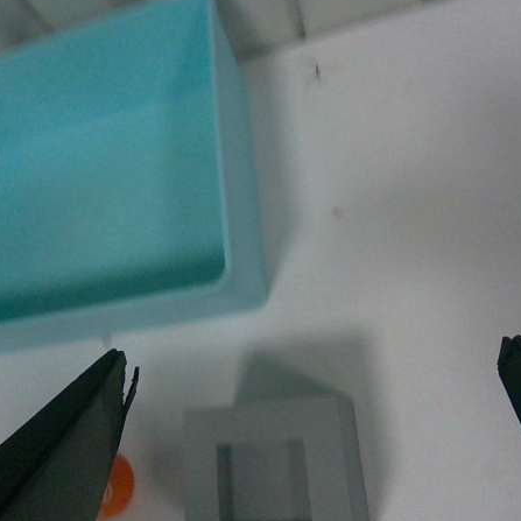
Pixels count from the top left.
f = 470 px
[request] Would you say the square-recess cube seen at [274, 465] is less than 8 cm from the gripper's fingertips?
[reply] no
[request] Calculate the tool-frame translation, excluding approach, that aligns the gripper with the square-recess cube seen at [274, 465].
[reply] right 0.1 cm / down 16.4 cm
